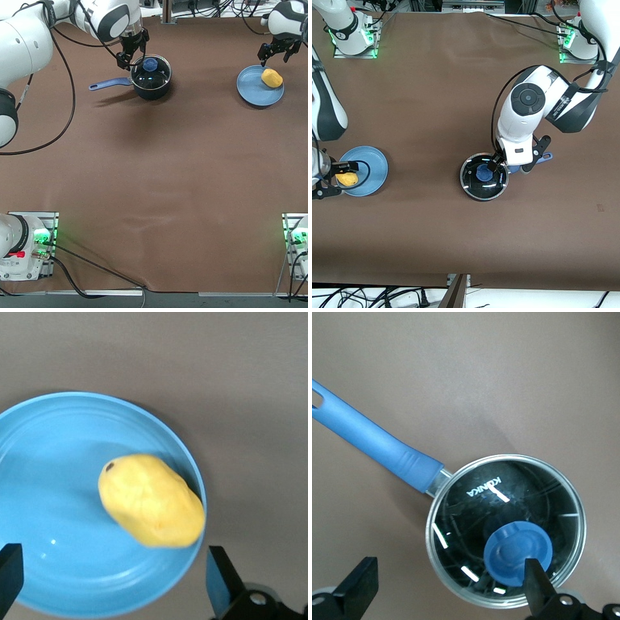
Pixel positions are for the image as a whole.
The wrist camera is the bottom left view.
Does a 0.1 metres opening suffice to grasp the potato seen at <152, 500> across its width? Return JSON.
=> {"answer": true}
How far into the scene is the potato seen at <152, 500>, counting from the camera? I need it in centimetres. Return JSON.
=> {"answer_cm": 21.1}
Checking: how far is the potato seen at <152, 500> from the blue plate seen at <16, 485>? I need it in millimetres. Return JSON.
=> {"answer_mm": 119}
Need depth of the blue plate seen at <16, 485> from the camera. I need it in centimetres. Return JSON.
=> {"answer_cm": 25.7}
